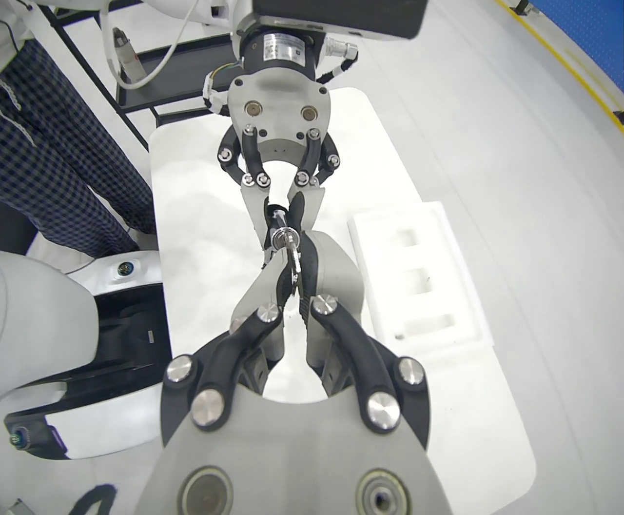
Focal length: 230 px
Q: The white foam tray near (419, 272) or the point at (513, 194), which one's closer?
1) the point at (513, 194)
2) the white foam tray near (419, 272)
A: 2) the white foam tray near (419, 272)
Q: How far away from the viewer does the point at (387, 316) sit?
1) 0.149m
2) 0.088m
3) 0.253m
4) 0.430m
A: 4) 0.430m
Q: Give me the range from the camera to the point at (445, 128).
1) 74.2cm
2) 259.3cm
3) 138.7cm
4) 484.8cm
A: 3) 138.7cm
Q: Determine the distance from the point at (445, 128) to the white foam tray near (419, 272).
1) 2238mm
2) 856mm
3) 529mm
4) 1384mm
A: 4) 1384mm
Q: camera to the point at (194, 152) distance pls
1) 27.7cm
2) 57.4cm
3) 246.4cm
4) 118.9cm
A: 2) 57.4cm
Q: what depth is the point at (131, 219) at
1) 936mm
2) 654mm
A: 1) 936mm
